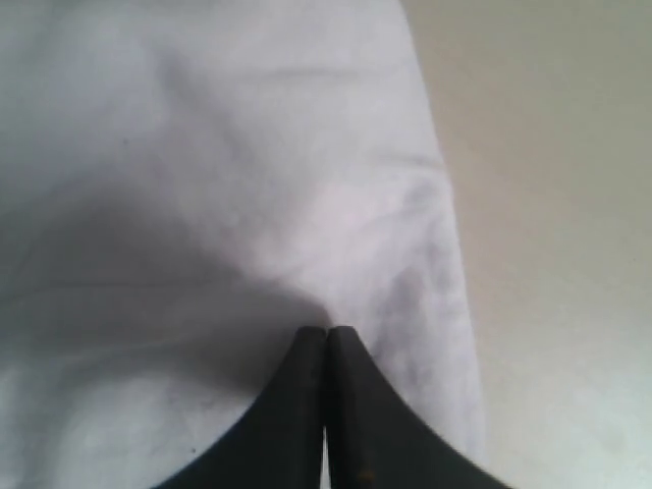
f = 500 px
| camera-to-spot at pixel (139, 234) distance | 114 millimetres |
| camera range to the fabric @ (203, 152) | 116 millimetres |
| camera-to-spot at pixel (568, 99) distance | 139 millimetres |
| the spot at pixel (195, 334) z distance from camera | 118 millimetres |
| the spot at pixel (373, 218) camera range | 128 millimetres |
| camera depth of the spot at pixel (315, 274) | 124 millimetres |
